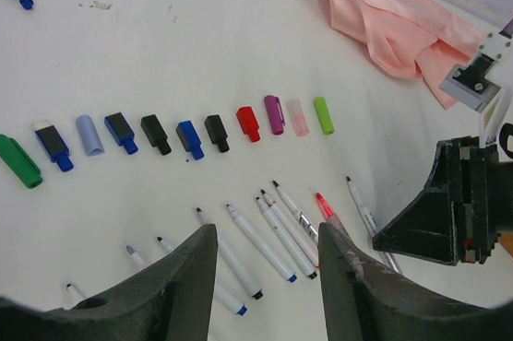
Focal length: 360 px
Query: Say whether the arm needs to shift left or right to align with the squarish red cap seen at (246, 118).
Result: left
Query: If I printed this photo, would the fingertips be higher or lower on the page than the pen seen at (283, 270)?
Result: higher
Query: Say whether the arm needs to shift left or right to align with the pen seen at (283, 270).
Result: right
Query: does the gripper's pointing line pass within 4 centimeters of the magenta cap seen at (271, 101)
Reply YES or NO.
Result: NO
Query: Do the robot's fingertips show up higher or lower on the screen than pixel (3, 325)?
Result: higher
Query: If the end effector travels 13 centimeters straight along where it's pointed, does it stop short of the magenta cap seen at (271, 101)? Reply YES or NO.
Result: YES
